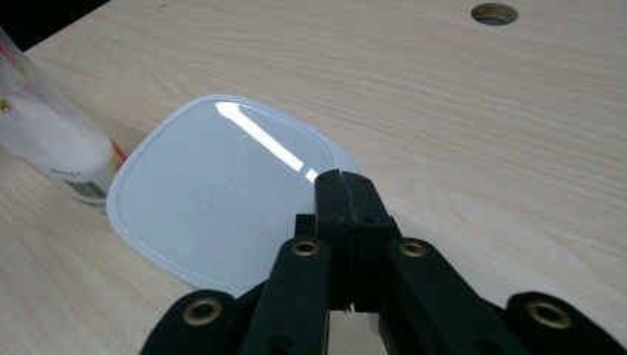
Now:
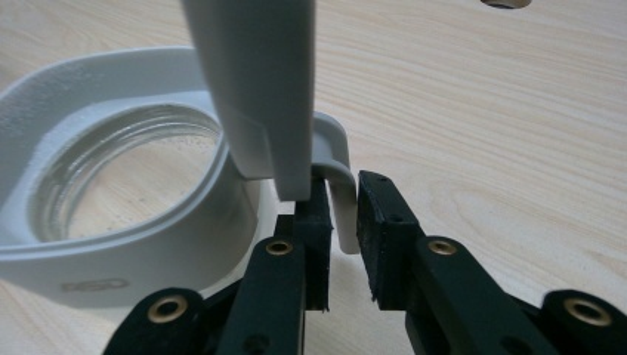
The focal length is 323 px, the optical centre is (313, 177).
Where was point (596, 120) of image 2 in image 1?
[564, 127]
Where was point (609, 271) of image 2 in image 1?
[562, 248]
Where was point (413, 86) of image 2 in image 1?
[414, 103]
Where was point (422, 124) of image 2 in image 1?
[422, 137]
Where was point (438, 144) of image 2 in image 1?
[435, 153]
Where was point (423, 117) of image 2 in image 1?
[423, 130]
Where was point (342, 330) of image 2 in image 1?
hidden
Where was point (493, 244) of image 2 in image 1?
[476, 231]
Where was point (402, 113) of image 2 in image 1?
[406, 127]
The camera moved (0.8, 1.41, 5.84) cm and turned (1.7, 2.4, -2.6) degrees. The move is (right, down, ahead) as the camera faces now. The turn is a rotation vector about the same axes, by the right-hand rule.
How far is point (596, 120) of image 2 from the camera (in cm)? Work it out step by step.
In image 1: (564, 127)
Lens distortion: small
Without the rotation = (564, 127) rotated by (-1.7, -2.4, 2.6) degrees = (544, 149)
Disparity in x = 544 - 596 = -52 px
Pixels from centre = 544 - 313 = 231 px
Depth = (focal length * move right - pixels from centre * move ahead) / disparity = (323 * 0.8 - 231 * 5.84) / (-52) = (258.4 - 1349.04) / (-52) = -1090.64 / (-52) = 21.0 cm
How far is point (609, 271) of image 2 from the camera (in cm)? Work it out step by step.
In image 1: (562, 248)
Lens distortion: small
Without the rotation = (562, 248) rotated by (-1.7, -2.4, 2.6) degrees = (539, 266)
Disparity in x = 539 - 609 = -70 px
Pixels from centre = 539 - 313 = 226 px
Depth = (focal length * move right - pixels from centre * move ahead) / disparity = (323 * 0.8 - 226 * 5.84) / (-70) = (258.4 - 1319.84) / (-70) = -1061.44 / (-70) = 15.2 cm
